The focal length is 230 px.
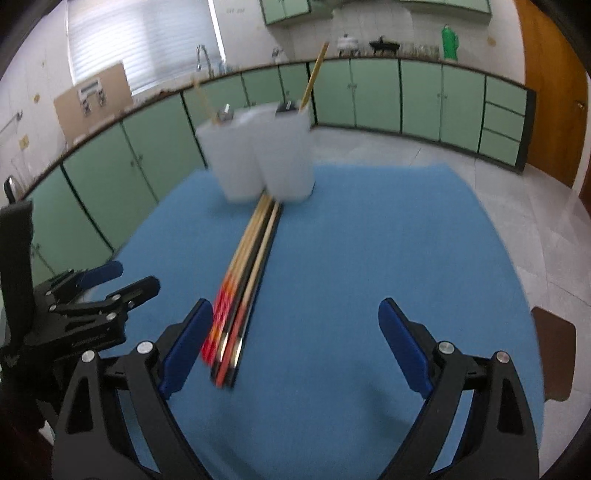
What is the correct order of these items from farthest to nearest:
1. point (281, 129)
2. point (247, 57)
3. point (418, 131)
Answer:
point (247, 57) > point (418, 131) > point (281, 129)

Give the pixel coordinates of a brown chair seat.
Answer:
(554, 355)

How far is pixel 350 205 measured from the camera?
28.9 cm

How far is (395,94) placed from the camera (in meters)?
1.515

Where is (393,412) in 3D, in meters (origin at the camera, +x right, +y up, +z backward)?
(0.068, -0.121, -0.114)

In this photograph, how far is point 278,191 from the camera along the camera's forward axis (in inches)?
12.39

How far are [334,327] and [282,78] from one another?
212.8 centimetres

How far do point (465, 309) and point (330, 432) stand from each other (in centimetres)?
15.3

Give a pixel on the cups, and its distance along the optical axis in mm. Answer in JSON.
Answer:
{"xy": [231, 159], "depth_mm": 285}

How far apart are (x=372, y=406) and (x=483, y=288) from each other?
0.155 metres

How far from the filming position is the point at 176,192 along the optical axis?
42.2cm

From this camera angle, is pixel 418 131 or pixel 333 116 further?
pixel 333 116

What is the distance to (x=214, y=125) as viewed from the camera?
29.1 cm

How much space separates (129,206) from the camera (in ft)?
3.690

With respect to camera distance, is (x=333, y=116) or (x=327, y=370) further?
(x=333, y=116)

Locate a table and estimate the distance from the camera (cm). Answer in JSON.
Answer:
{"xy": [455, 246], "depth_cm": 20.8}

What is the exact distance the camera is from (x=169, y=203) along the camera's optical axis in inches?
15.62

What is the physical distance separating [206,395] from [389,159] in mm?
1691

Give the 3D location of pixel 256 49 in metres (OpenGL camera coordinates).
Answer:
(-0.430, 2.107, -1.793)

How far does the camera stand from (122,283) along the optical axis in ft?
0.832
